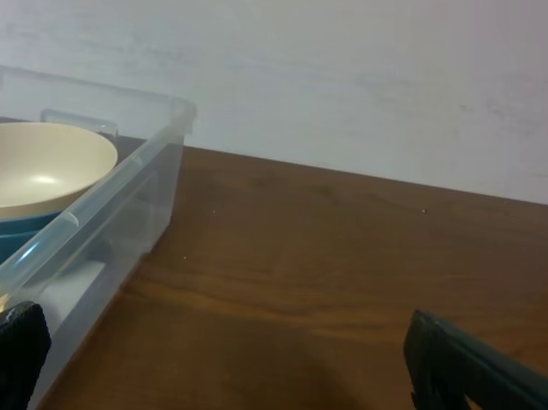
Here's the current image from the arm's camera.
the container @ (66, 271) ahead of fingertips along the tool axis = 10.3 cm.
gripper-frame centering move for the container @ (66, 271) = 8.8 cm to the left, then 5.3 cm down.
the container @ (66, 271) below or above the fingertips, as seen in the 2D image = Above.
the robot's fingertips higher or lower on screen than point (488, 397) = Higher.
